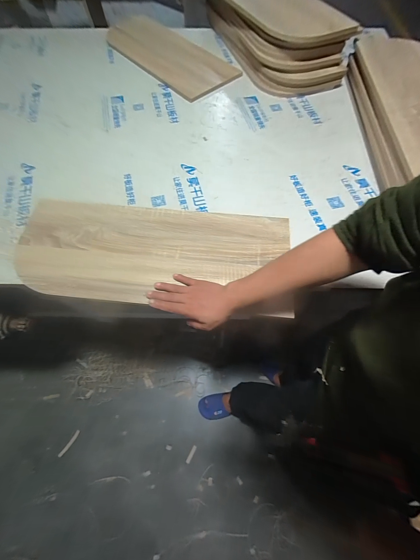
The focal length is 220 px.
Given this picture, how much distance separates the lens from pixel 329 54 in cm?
68.5

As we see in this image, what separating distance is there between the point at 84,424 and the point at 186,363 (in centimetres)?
53.9

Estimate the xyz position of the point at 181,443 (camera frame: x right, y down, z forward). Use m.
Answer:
(-0.132, 0.746, 1.019)

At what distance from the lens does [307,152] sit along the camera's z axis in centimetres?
63.6

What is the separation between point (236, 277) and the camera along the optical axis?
0.452 metres

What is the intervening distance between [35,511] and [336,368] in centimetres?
134.5

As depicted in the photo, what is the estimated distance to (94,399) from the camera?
3.563 feet

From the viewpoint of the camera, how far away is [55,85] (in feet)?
2.455

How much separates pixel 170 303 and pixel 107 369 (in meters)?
0.941

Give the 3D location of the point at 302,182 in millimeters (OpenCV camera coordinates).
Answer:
(242, -255, 582)

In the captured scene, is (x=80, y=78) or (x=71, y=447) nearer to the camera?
(x=80, y=78)

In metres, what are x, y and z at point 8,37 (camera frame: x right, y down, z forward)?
(-0.792, -0.953, 0.877)

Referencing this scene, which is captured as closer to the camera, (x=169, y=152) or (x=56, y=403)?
(x=169, y=152)

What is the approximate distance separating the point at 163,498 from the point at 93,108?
1489 mm

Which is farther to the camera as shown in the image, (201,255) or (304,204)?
(304,204)

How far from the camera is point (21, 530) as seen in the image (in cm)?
90.7

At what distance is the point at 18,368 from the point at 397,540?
1518 millimetres

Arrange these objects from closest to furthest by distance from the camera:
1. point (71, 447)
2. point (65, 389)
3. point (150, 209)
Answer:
point (150, 209) → point (71, 447) → point (65, 389)

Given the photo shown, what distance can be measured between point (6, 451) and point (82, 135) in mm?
1383

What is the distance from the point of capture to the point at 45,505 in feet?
3.057

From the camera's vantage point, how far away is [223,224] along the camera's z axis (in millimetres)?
506

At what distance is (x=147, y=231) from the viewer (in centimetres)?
50.0

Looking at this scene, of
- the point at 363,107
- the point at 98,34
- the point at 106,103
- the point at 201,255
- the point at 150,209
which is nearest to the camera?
the point at 201,255
